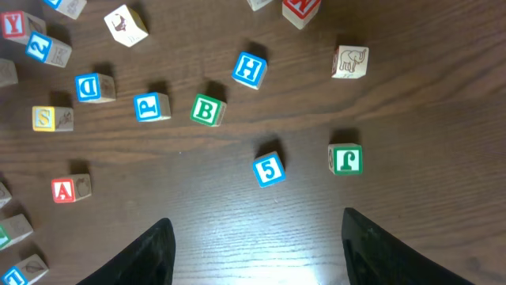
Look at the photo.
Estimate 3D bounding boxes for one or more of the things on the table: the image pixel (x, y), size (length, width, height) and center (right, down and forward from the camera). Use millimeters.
1. wooden alphabet block: [351, 62]; [33, 30, 31]; [104, -86, 284] mm
2. wooden alphabet block: [344, 159]; [33, 33, 31]; [102, 17, 291] mm
3. wooden alphabet block: [207, 111]; [33, 31, 31]; [-50, -36, 302] mm
4. wooden alphabet block: [126, 26]; [34, 33, 31]; [-148, -138, 305] mm
5. wooden alphabet block: [150, 107]; [32, 31, 31]; [-119, -41, 309] mm
6. wooden alphabet block: [95, 87]; [34, 33, 31]; [-192, -65, 314] mm
7. wooden alphabet block: [44, 49]; [31, 31, 32]; [-254, -115, 316] mm
8. wooden alphabet block: [44, 118]; [33, 29, 31]; [-253, -30, 322] mm
9. wooden alphabet block: [70, 188]; [33, 32, 30]; [-233, 57, 327] mm

